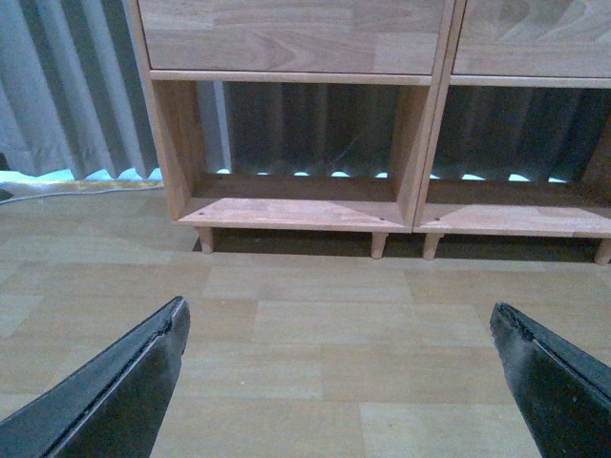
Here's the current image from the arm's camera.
From the camera's viewpoint, is the spot at (377, 307) closer in than the wood floor at pixel (326, 382)?
[1] No [2] Yes
-> 1
Now find how far the wood floor at pixel (326, 382) is from the spot at (574, 52).
[1] 1407 mm [2] 756 mm
-> 2
So how far is the spot at (34, 93) from the spot at (285, 266)?
[1] 559 mm [2] 937 mm
-> 2
